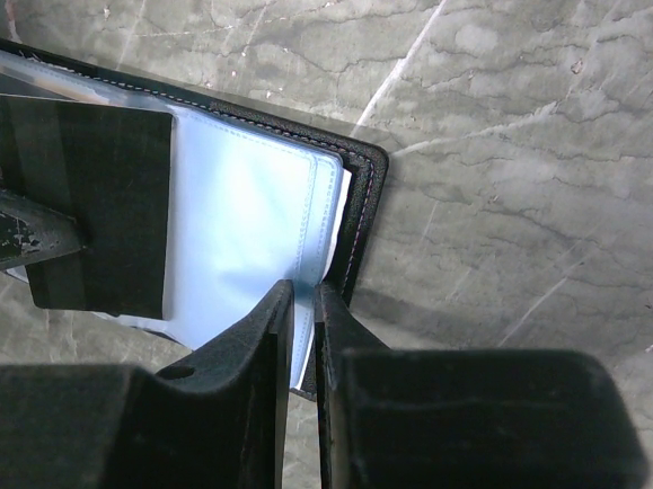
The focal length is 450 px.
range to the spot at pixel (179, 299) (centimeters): 17
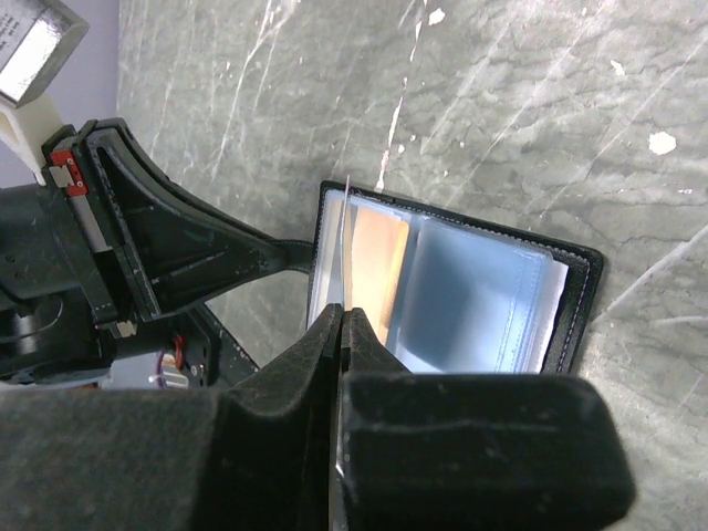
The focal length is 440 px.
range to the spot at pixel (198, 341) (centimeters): 40
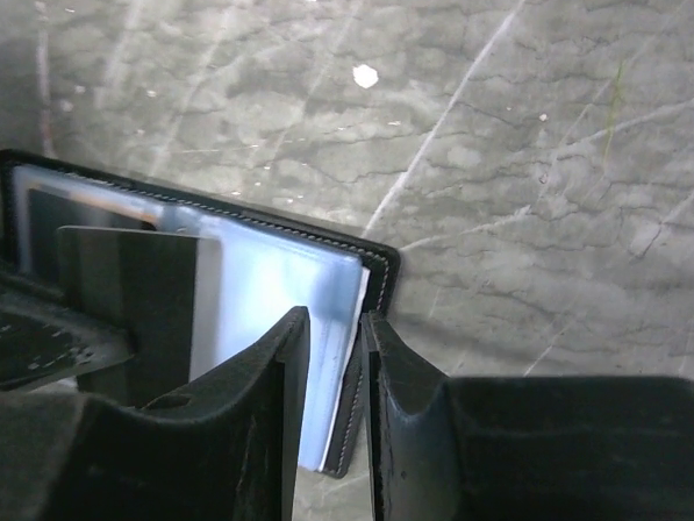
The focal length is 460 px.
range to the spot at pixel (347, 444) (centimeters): 18
